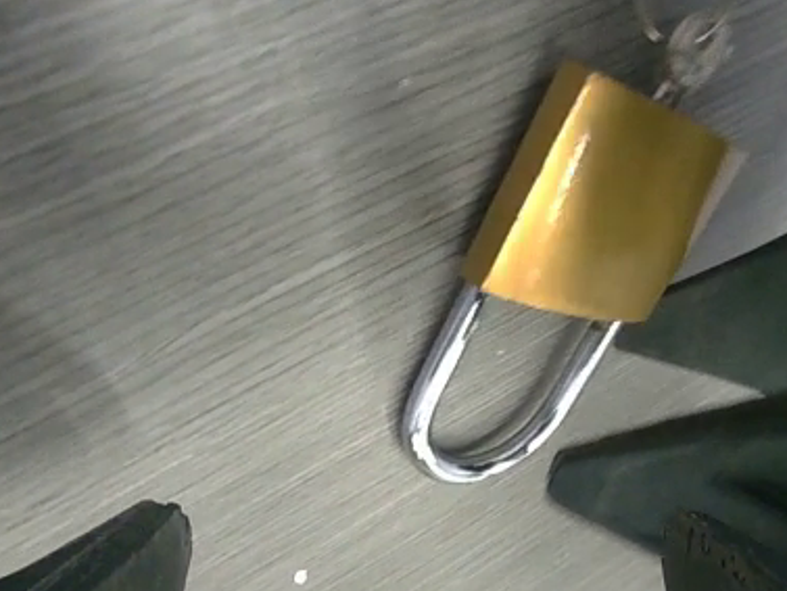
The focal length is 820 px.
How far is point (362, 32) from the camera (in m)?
0.14
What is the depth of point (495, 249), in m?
0.18
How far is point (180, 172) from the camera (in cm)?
13.7
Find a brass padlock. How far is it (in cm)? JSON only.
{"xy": [614, 180], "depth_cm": 17.6}
